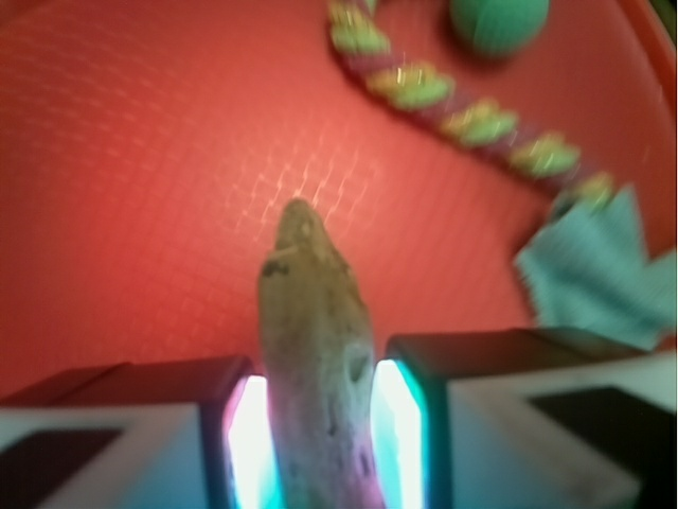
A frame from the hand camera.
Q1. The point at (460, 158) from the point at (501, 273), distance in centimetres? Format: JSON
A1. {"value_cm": 5.5}

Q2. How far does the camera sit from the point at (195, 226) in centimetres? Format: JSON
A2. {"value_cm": 14.4}

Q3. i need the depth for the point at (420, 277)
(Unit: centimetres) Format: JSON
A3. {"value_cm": 15.3}

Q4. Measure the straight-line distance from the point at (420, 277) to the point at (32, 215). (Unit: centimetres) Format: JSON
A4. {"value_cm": 16.7}

